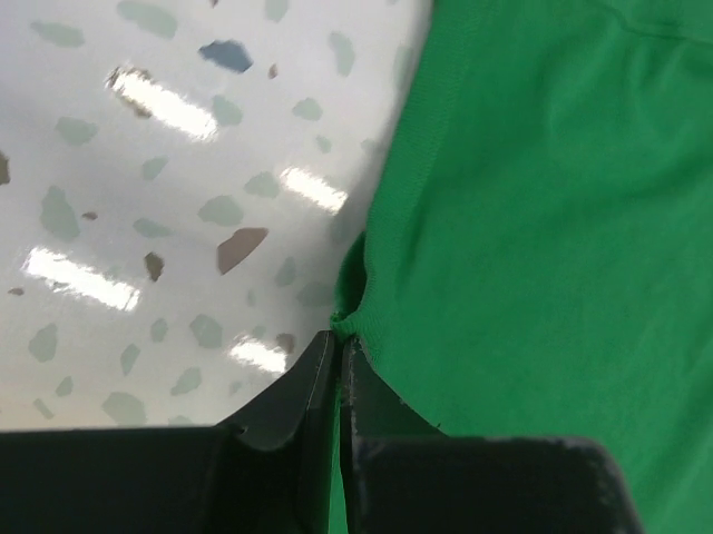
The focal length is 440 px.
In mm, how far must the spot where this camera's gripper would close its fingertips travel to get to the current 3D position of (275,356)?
70

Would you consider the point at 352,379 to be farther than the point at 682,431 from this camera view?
No

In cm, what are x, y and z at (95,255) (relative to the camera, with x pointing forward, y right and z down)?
(17.8, -11.1, -0.6)

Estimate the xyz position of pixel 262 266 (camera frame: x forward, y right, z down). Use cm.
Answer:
(19.7, -4.6, -0.2)

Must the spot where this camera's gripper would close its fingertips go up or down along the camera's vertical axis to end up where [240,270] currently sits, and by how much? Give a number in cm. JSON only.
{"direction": "up", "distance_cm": 2.4}

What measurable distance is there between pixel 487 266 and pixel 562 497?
19.8 cm

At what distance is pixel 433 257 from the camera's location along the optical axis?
8.38 inches

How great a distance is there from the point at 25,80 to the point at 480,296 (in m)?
0.21

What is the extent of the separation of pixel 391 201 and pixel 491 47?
0.09 m

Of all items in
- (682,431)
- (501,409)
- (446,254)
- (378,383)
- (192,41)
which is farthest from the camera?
(682,431)

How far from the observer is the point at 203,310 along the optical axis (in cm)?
19.4

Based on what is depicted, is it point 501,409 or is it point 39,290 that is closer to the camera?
point 39,290

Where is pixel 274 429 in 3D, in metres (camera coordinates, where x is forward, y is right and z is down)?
(0.072, -0.015, 0.027)

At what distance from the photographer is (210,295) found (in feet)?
0.63

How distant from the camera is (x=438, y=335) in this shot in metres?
0.22

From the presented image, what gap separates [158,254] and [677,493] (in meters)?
0.36

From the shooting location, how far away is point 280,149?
0.19 metres

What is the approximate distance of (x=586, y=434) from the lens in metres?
0.27

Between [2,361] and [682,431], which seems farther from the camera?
[682,431]

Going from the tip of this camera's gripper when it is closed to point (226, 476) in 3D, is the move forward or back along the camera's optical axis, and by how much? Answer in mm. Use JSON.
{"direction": "back", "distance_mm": 114}

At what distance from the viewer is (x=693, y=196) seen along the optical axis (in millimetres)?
250

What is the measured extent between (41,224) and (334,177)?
120mm

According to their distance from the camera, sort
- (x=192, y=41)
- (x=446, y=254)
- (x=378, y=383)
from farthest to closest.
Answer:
1. (x=446, y=254)
2. (x=192, y=41)
3. (x=378, y=383)

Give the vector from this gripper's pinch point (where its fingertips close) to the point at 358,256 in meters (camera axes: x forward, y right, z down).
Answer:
(0.053, 0.006, -0.031)

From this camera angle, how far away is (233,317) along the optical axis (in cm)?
19.8

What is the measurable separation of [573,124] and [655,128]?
54 mm

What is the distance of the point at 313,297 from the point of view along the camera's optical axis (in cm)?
20.6
